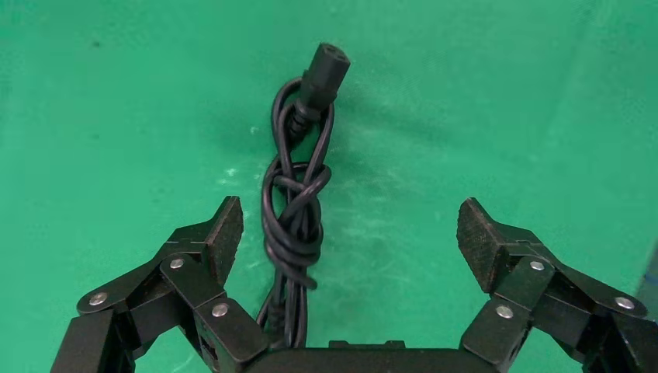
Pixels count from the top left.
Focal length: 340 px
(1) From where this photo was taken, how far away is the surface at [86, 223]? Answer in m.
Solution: Its depth is about 0.217 m.
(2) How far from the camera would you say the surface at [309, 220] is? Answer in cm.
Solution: 20.8 cm from the camera.
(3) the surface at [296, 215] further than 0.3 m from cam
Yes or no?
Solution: no
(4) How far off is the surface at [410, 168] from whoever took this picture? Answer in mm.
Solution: 240 mm, roughly.
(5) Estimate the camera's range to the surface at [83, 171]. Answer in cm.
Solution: It's roughly 21.2 cm from the lens.
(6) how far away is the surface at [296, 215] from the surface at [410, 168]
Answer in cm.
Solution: ~9.2 cm
